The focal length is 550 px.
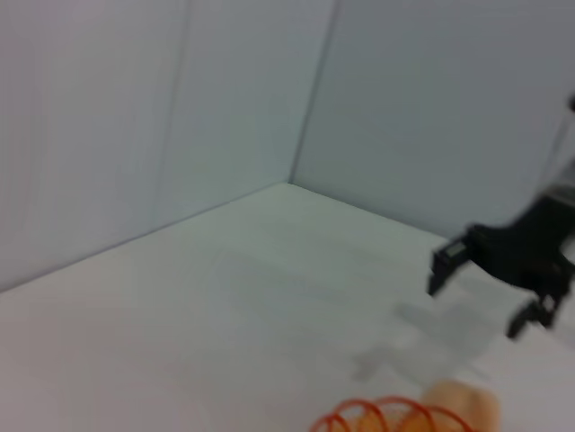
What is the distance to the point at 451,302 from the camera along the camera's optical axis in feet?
2.162

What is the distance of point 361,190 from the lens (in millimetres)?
906

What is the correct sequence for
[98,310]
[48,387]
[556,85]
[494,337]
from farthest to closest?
[556,85]
[494,337]
[98,310]
[48,387]

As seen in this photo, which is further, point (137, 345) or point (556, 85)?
point (556, 85)

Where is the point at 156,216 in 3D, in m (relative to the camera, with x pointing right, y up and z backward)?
(-0.144, 0.002, -0.632)

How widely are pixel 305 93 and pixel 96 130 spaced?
0.438 metres

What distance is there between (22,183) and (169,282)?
0.550 feet

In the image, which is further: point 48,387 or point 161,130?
point 161,130

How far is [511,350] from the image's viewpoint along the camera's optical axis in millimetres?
584

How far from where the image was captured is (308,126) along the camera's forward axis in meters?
0.913

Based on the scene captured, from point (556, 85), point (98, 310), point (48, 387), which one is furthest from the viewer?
point (556, 85)

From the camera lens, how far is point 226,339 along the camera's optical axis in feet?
1.571

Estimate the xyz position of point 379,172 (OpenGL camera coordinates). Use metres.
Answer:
(0.159, 0.075, -0.887)

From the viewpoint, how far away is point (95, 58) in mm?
461

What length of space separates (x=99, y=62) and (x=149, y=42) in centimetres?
6.3

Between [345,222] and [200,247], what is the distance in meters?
0.277

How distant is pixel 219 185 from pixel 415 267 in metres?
0.285

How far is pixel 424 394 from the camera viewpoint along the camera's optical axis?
47.5 centimetres

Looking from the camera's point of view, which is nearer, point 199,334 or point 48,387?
point 48,387

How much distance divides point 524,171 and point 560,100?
0.108m

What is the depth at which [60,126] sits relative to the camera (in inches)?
17.96

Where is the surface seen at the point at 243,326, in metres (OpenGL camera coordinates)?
(-0.035, -0.099, -0.504)

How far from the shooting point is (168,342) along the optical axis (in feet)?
1.498
